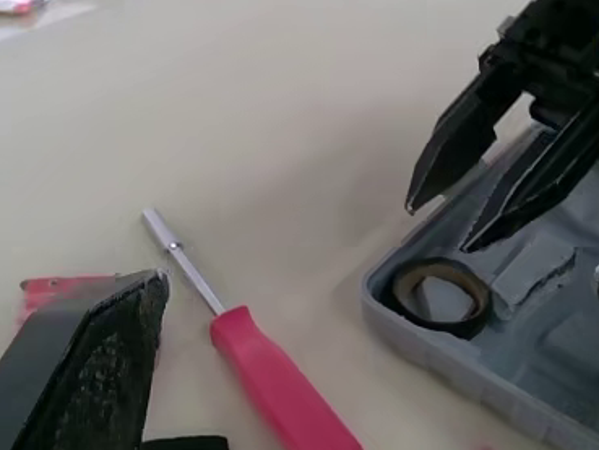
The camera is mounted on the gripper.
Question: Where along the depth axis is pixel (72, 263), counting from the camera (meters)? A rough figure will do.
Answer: 0.29 m or so.

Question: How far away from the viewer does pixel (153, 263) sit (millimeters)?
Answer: Roughly 292 mm.

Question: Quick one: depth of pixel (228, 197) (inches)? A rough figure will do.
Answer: Around 13 in.

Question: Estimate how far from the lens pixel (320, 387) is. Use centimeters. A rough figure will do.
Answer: 24 cm or so.

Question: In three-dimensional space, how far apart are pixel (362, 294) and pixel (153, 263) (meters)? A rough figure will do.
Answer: About 0.10 m, straight-line.

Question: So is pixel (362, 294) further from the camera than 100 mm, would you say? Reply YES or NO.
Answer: YES

